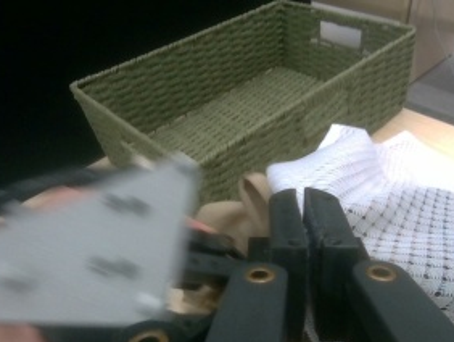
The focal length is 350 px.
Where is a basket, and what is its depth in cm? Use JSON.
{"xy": [234, 97], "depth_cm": 58.7}
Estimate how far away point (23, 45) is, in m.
0.518
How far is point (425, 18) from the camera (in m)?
1.469
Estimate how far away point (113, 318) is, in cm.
9.3
